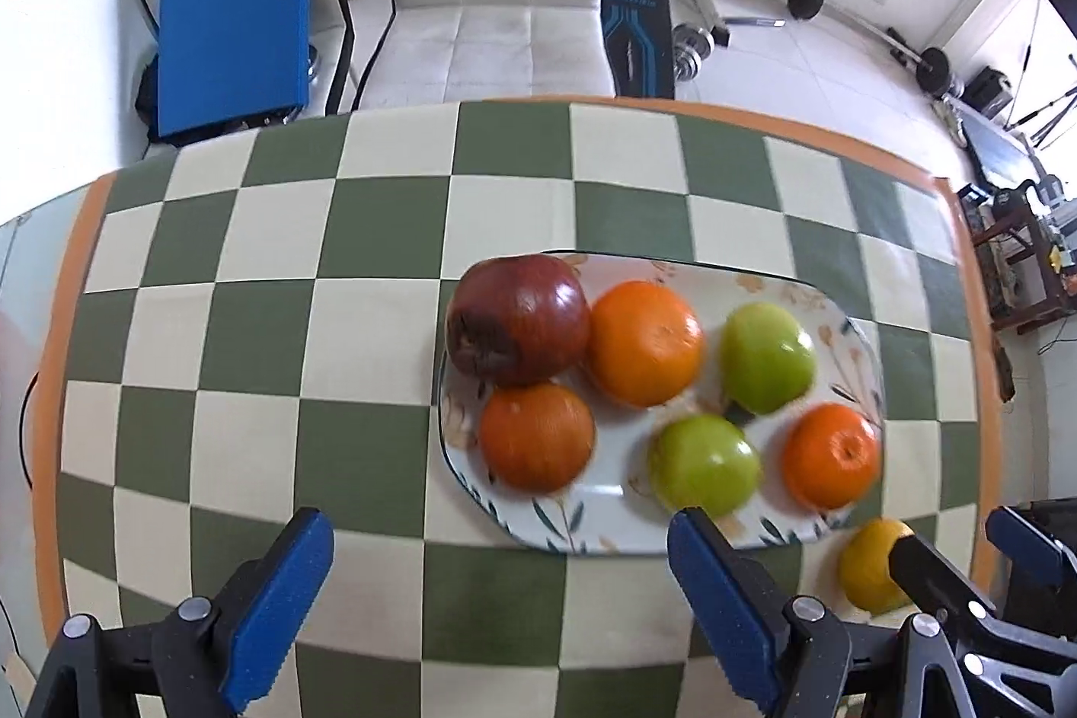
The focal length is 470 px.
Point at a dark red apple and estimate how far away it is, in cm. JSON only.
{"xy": [518, 319], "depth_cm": 18.7}
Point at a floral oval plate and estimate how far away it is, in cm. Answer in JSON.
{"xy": [647, 534], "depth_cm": 22.5}
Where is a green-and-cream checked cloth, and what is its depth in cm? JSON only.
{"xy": [312, 352], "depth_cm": 26.5}
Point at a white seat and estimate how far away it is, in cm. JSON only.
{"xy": [495, 17], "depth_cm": 68.3}
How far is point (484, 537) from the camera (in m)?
0.247
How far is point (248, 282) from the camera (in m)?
0.273
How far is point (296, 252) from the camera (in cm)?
27.6
